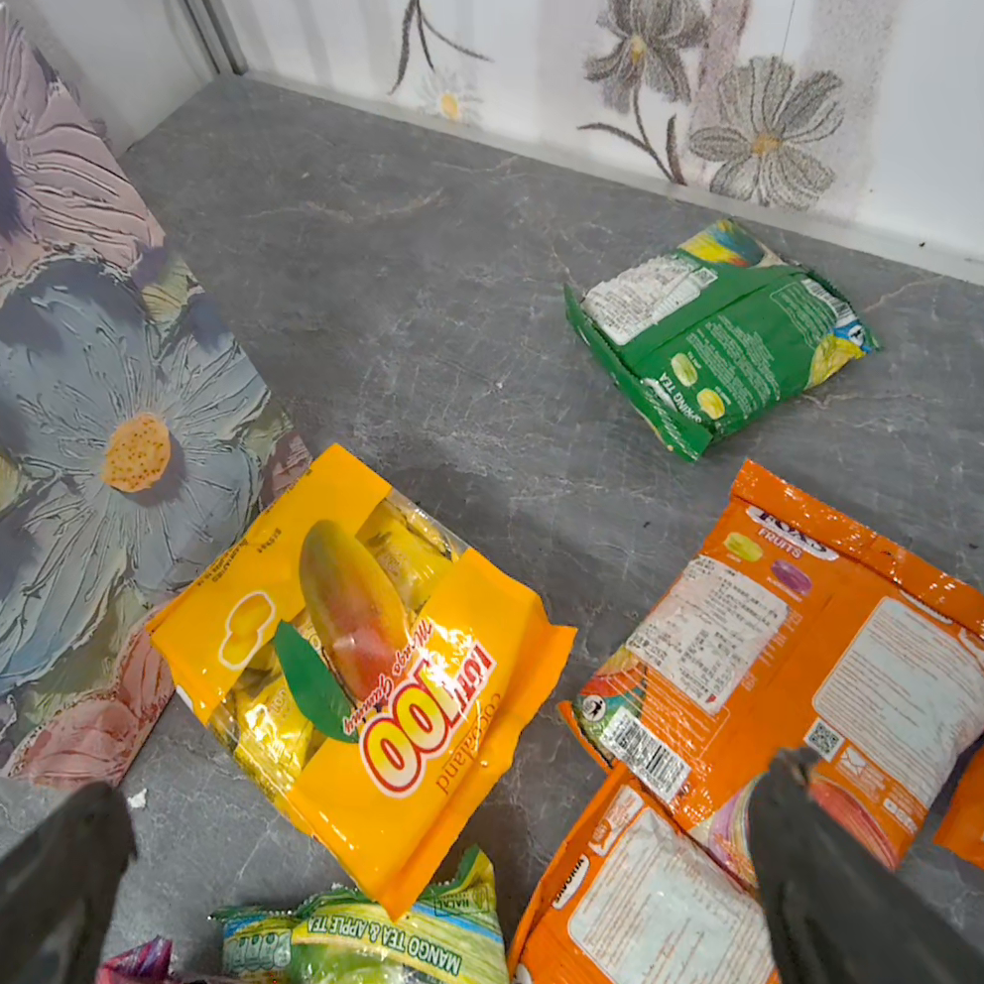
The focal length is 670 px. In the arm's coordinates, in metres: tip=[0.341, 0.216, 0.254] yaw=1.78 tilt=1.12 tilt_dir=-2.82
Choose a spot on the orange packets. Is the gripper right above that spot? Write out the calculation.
Orange packets: at (803, 651)
Spot straight below the gripper: (547, 920)
Gap right in the picture ≈ 0.121 m
Gap up in the picture ≈ 0.089 m
Picture right, in the arm's axes = (cos(yaw), sin(yaw)) = (cos(1.78), sin(1.78)) = (-0.208, 0.978)
Picture up, in the arm's axes = (-sin(yaw), cos(yaw)) = (-0.978, -0.208)
Move = gap right × picture right + gap up × picture up = 0.121 × (-0.208, 0.978) + 0.089 × (-0.978, -0.208) = (-0.112, 0.100) m
Goal = tip + move = (0.341, 0.216) + (-0.112, 0.100) = (0.229, 0.316) m
Length of the move = √((-0.112)² + 0.100²) = 0.150 m
Lined up (within 0.02 m)? 0.150 ≥ 0.02, so no
